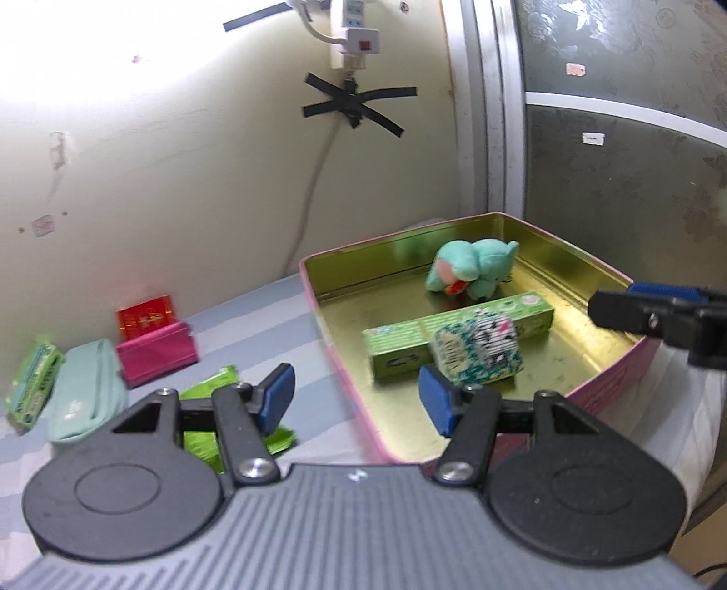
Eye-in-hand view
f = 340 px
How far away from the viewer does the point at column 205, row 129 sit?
Somewhere near 39.4 cm.
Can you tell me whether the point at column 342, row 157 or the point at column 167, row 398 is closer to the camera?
Looks like the point at column 167, row 398.
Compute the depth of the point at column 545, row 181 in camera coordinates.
The camera is 52.2 cm from the point at column 545, row 181.
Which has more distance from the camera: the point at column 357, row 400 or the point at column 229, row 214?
The point at column 229, row 214 is more distant.
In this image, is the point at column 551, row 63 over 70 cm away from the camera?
no
